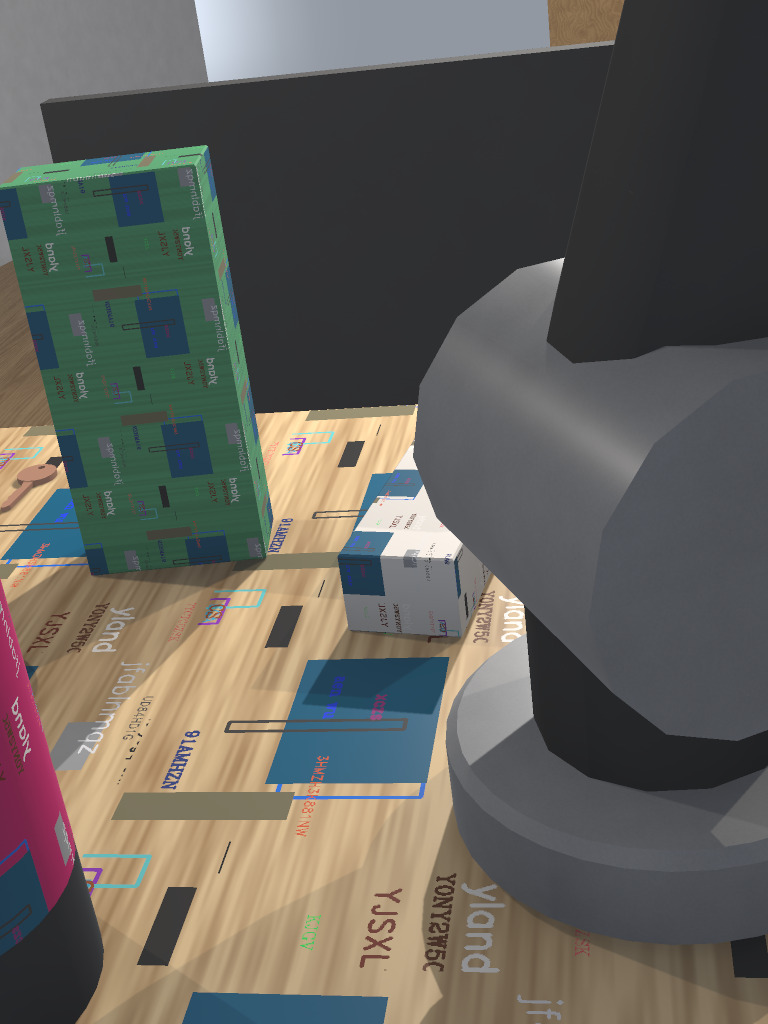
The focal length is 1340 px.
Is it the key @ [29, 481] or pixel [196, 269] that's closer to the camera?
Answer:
Pixel [196, 269].
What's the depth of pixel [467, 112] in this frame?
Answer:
About 93.8cm.
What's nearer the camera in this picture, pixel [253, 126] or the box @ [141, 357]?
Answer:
The box @ [141, 357].
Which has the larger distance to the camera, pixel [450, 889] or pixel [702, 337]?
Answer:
Pixel [450, 889].
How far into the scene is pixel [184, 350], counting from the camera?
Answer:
About 58.3cm.
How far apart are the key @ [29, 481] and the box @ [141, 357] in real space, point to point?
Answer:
About 18.4cm.
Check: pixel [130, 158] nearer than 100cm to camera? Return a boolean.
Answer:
True
